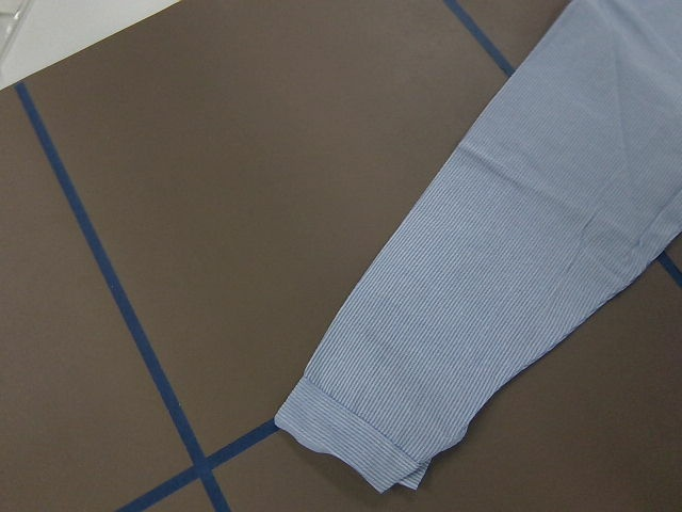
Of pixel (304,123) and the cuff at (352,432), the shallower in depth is the cuff at (352,432).
